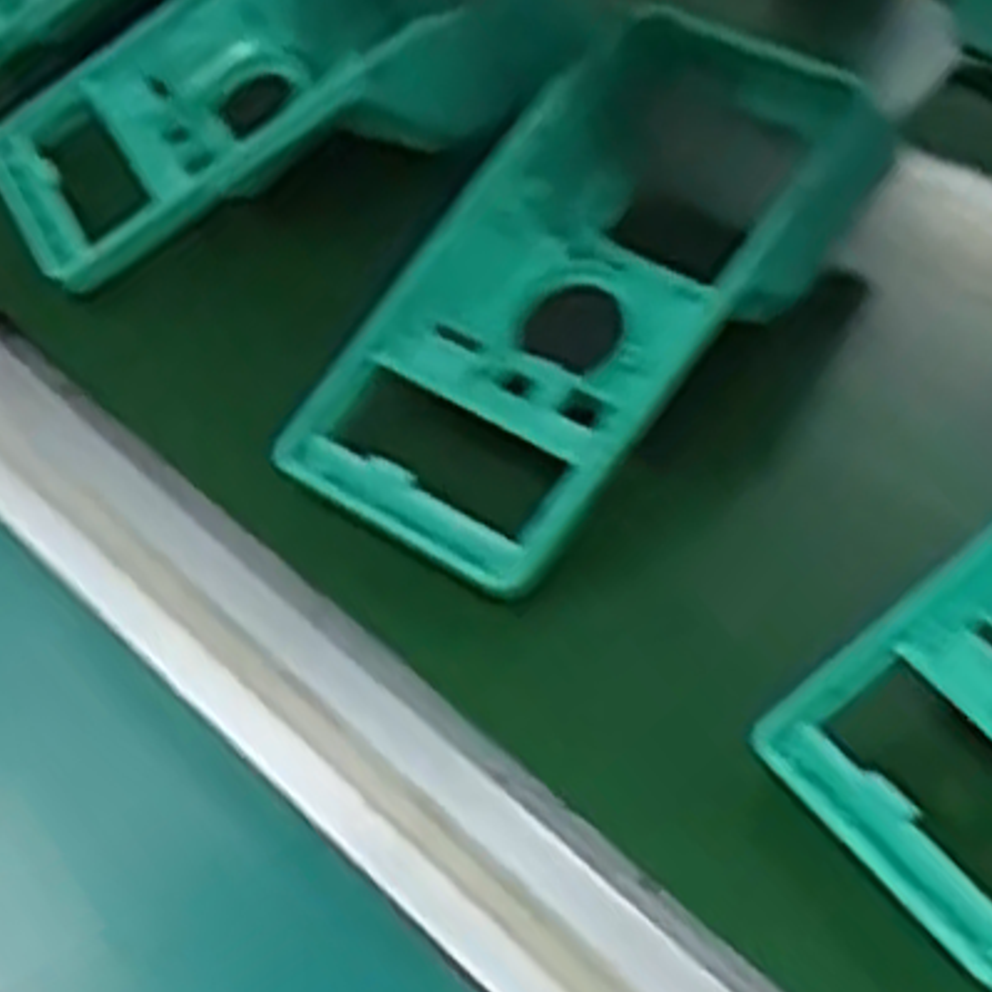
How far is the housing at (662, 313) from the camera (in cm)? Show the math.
Endpoints: (787, 50), (392, 540)
Actual span ≈ 16.6 cm
Span in the image = sqrt((787 - 392)^2 + (540 - 50)^2) = 629 px
Focal length ≈ 1600 px
Depth = focal length * actual span / span in the image = 1600 * 16.6 / 629 = 42.2 cm
